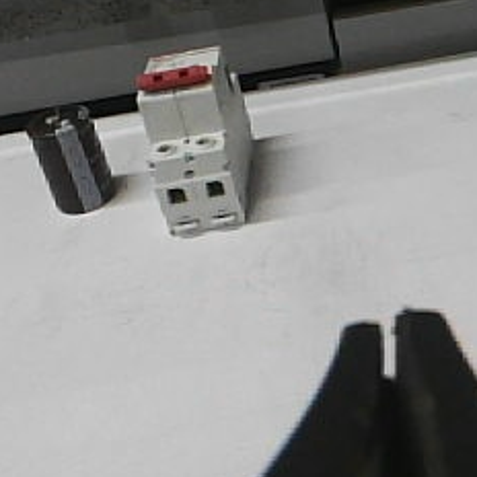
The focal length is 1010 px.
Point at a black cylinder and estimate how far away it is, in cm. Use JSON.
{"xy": [64, 134], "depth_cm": 48.0}
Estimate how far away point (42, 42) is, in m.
0.567
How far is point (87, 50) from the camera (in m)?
0.576
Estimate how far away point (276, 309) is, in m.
0.411
